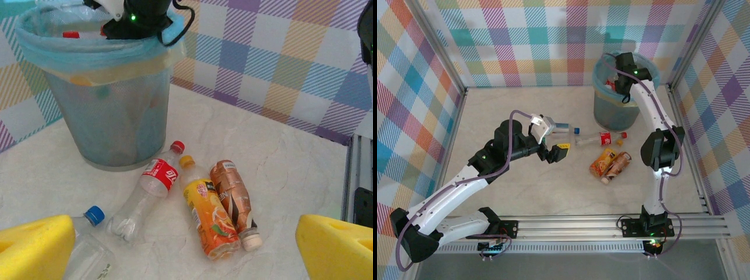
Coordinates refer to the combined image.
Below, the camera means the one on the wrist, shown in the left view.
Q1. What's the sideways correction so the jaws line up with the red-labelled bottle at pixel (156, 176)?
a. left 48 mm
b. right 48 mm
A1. a. left 48 mm

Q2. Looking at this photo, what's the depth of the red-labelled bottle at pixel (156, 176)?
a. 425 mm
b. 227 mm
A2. a. 425 mm

